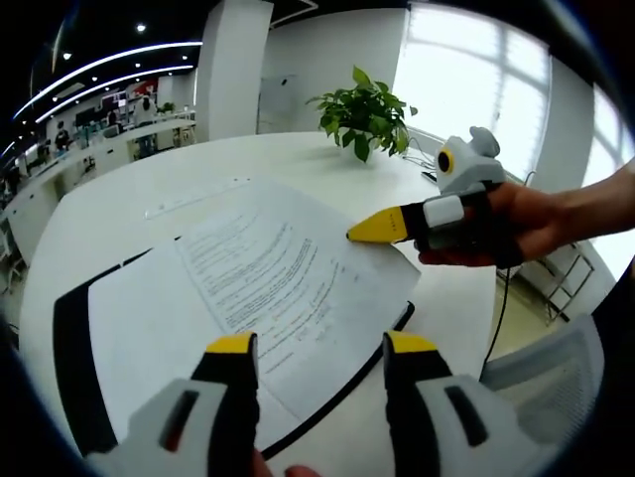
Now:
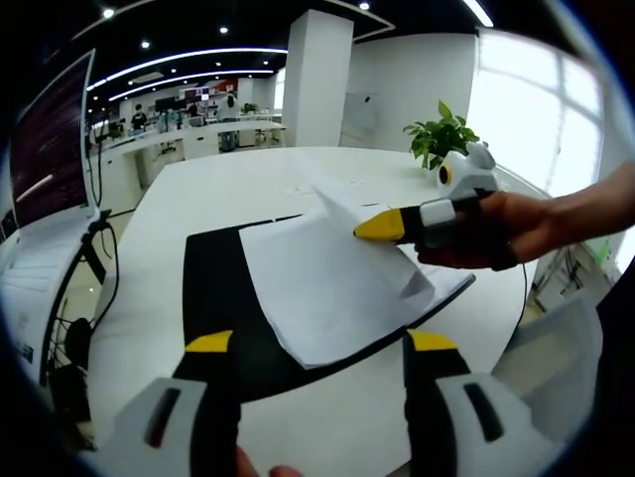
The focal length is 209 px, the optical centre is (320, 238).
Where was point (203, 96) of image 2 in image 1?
[120, 102]
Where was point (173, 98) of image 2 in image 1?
[93, 109]
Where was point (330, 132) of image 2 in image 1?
[245, 122]
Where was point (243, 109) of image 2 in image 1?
[161, 110]
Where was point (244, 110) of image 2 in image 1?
[161, 111]
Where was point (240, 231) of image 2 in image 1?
[88, 286]
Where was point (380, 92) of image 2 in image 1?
[298, 74]
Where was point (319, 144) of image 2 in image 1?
[235, 136]
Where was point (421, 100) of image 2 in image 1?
[341, 78]
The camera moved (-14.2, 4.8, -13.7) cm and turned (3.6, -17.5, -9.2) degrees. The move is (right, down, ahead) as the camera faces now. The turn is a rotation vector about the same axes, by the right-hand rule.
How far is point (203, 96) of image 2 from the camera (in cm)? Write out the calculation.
Same point in image 1: (120, 102)
Lens distortion: too large to triangulate
Depth ≈ 344.3 cm
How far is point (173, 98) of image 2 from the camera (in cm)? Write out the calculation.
Same point in image 1: (93, 109)
Lens distortion: too large to triangulate
Depth ≈ 330.6 cm
